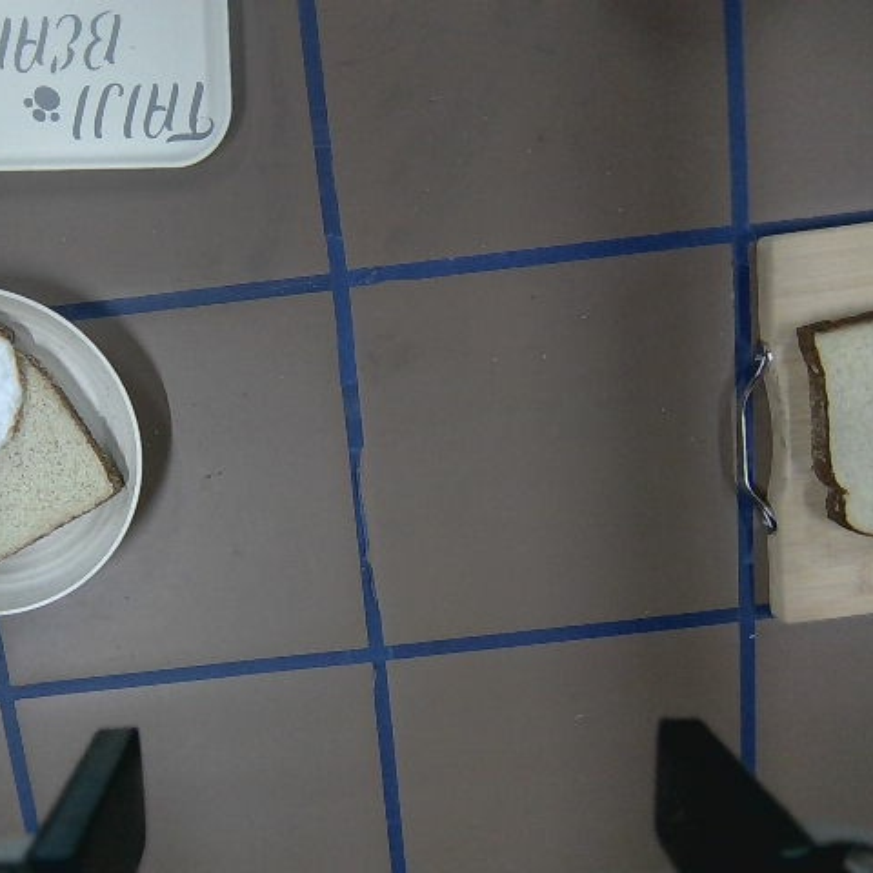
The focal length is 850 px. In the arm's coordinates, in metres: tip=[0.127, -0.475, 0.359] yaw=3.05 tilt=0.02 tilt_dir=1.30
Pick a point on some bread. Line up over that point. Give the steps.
Bread: pixel (855, 355)
Where the gripper would land: (353, 455)
Offset right in the image ~ 0.287 m
Offset up in the image ~ 0.056 m
Image right, in the arm's axes = (cos(yaw), sin(yaw)) = (cos(3.05), sin(3.05)) = (-0.996, 0.091)
Image up, in the arm's axes = (-sin(yaw), cos(yaw)) = (-0.091, -0.996)
Move = offset right * image right + offset up * image up = 0.287 * (-0.996, 0.091) + 0.056 * (-0.091, -0.996) = (-0.291, -0.030) m
Goal = tip + move = (0.127, -0.475) + (-0.291, -0.030) = (-0.164, -0.505) m
Distance to move = sqrt((-0.291)**2 + (-0.030)**2) = 0.293 m
Lined up already (within 0.02 m)? 0.293 >= 0.02, so no
